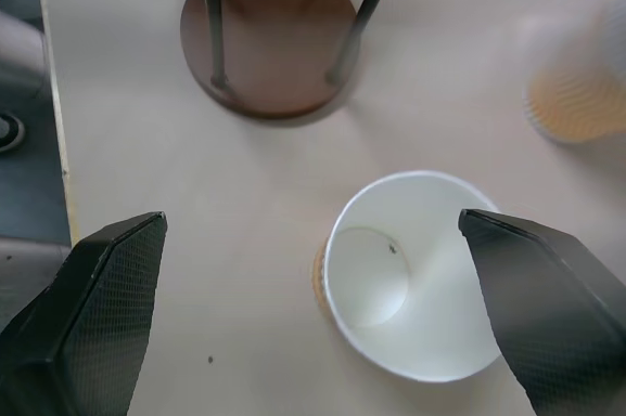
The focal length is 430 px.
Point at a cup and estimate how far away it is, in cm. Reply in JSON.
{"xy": [395, 282], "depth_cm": 22.9}
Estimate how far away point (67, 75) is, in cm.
24.0
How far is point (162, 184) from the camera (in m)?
0.233
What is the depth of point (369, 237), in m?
0.235
